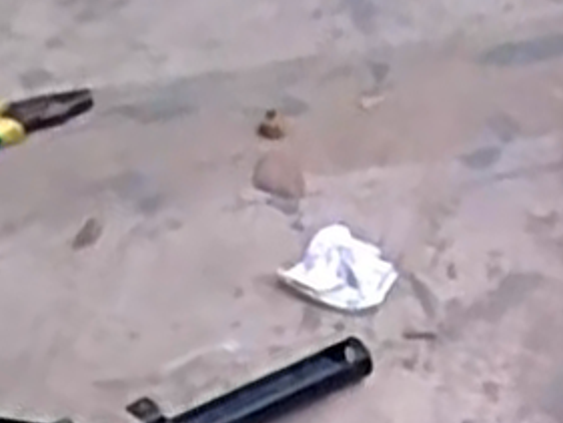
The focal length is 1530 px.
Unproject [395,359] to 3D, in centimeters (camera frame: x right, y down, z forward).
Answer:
(7.7, 10.0, 102.1)

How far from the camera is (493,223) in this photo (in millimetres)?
1108

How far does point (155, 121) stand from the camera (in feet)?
4.023

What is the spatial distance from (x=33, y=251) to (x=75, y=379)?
0.443 ft

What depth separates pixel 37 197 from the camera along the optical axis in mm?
1163

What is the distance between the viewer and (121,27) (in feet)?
4.309

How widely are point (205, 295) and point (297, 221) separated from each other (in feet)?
0.305

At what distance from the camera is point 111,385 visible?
101.4 centimetres

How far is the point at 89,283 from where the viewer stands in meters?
1.114

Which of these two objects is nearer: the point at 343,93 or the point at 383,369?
the point at 383,369

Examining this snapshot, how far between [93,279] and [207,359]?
0.127 meters

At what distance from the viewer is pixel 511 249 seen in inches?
42.87

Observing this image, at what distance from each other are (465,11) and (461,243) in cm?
31.4

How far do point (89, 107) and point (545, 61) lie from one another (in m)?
0.378

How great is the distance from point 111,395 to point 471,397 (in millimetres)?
235

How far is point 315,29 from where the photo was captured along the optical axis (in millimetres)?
1306

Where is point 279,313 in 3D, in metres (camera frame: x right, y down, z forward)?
(-0.001, 0.071, 1.068)

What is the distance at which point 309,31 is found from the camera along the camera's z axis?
130.5 cm

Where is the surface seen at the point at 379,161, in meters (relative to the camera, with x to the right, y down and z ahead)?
(0.075, -0.038, 1.168)
